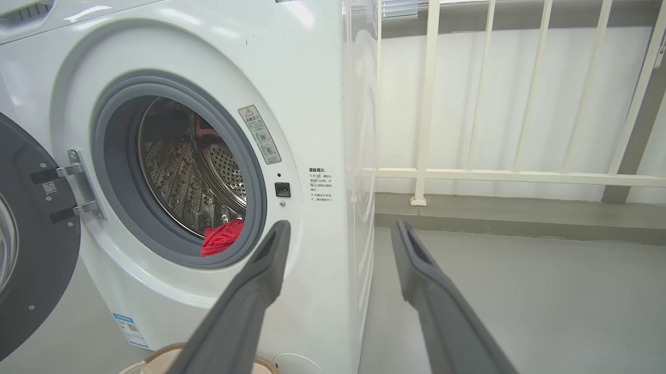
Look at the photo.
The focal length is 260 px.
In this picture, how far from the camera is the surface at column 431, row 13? 38.4 in
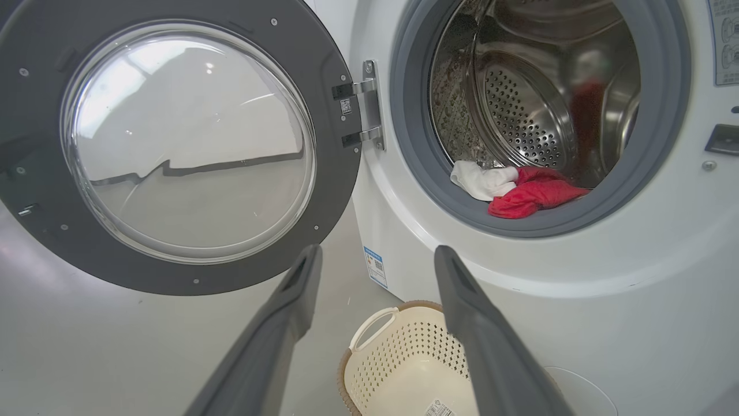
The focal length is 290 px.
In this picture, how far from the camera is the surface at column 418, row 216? 20.2 in
